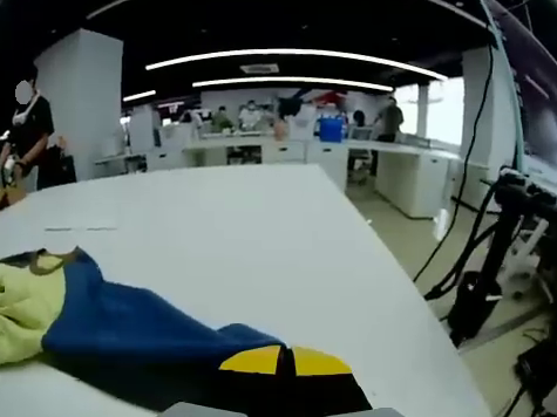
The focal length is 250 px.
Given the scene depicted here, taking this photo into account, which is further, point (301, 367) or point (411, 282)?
point (411, 282)

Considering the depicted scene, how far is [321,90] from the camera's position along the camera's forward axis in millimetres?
5600

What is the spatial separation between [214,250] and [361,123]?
395.2cm

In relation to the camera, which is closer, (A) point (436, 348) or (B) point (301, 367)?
(B) point (301, 367)

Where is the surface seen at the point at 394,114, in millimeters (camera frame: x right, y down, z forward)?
(2107, -1771, 3992)

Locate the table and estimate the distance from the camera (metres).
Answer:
(267,234), 0.396 metres

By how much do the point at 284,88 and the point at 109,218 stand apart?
236.64 inches

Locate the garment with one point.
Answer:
[103,322]

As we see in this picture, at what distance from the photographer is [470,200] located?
9.040ft

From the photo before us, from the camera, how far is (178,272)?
0.958ft

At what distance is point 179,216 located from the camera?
1.571ft

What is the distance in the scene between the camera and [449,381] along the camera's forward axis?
0.130 meters

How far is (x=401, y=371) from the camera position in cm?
15.1

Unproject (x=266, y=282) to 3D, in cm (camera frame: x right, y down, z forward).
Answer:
(-1.3, 8.5, 27.6)

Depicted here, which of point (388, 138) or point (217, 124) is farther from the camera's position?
point (217, 124)

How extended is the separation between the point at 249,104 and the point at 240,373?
6255 mm

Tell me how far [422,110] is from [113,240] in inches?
223.63

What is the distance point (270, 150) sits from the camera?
7.466 ft

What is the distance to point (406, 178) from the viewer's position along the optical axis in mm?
2557
